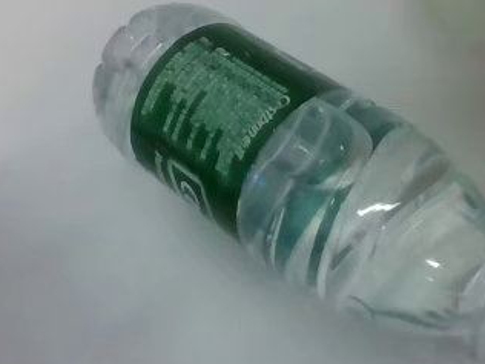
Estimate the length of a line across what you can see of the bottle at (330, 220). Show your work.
Real size ≈ 5.7 cm
Opposite edges: (294, 285), (392, 114)
Apparent size = sqrt((392 - 294)^2 + (285 - 114)^2) = 197 px
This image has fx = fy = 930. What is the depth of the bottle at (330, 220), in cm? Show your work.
Distance = focal length * real size / apparent size = 930 * 5.7 / 197 = 26.9 cm
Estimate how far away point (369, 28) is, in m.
0.360
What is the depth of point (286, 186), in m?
0.263
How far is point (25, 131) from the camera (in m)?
0.379
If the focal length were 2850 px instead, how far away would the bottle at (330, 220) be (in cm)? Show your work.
Distance = focal length * real size / apparent size = 2850 * 5.7 / 197 = 82.5 cm
